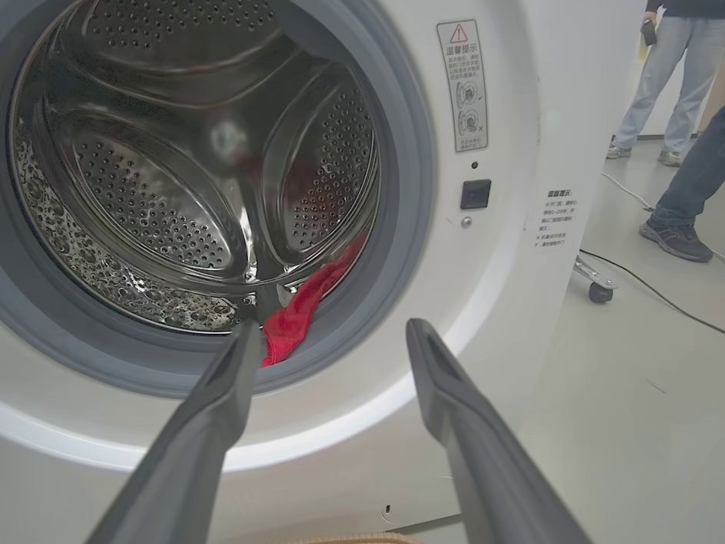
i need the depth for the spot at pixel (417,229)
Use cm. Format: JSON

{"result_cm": 29.6}

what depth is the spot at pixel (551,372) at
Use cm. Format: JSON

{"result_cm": 86.6}

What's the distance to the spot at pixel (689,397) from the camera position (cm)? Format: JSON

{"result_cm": 88.3}

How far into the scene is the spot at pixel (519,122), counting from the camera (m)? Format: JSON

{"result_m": 0.262}

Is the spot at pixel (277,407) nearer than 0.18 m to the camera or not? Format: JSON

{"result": false}

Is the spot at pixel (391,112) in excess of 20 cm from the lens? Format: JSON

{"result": true}

